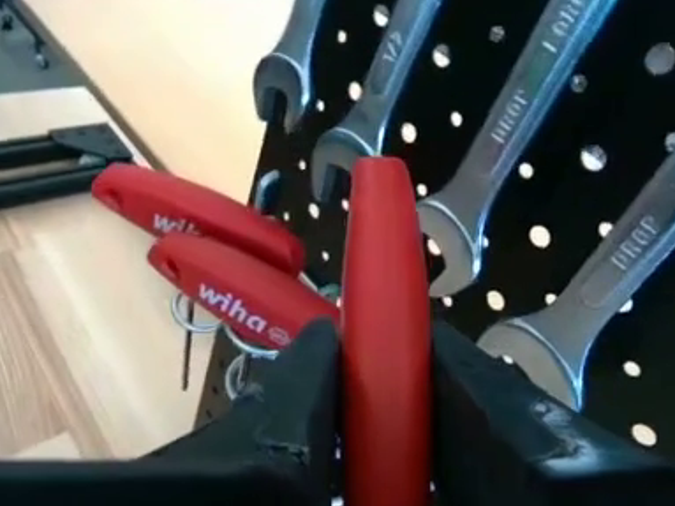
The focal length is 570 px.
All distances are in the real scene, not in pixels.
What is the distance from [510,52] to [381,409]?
97 millimetres

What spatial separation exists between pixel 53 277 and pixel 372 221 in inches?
16.50

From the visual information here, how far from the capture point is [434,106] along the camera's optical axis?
155 mm

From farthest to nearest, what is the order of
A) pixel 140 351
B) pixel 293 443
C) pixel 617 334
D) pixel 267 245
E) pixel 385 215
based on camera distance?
pixel 140 351, pixel 267 245, pixel 617 334, pixel 385 215, pixel 293 443

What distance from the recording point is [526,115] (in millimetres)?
134

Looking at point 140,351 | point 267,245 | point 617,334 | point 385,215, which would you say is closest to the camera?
point 385,215

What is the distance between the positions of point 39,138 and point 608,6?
1.807 feet

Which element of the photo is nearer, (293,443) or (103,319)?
(293,443)

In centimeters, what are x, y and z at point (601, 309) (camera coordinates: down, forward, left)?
(1.2, 12.6, -5.8)

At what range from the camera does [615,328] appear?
0.422 ft

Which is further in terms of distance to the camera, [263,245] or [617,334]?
[263,245]

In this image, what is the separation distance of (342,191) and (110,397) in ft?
0.963

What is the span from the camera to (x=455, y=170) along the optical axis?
156 millimetres

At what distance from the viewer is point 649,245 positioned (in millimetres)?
118

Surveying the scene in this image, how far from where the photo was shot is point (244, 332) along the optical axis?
168mm

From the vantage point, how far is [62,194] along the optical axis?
0.521 metres

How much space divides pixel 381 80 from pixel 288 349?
9.6 cm

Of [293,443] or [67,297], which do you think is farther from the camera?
[67,297]

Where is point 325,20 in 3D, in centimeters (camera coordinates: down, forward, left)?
(-7.0, 16.9, 0.4)

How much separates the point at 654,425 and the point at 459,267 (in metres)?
0.057

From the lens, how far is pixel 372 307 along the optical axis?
95 millimetres

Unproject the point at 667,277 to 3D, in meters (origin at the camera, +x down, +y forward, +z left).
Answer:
(0.005, 0.121, -0.069)

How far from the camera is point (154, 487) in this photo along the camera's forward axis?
34 millimetres
